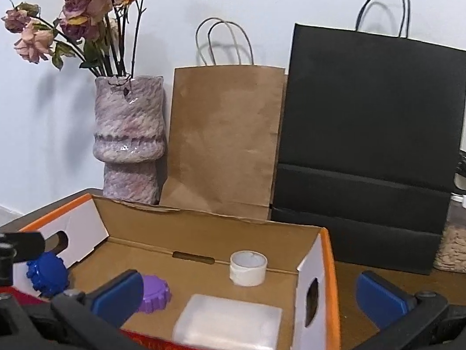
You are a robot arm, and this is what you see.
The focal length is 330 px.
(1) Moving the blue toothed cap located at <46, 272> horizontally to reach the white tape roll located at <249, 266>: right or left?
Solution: right
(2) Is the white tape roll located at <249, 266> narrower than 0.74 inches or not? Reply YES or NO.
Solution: NO
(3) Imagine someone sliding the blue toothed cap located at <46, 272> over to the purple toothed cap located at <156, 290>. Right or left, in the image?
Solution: right
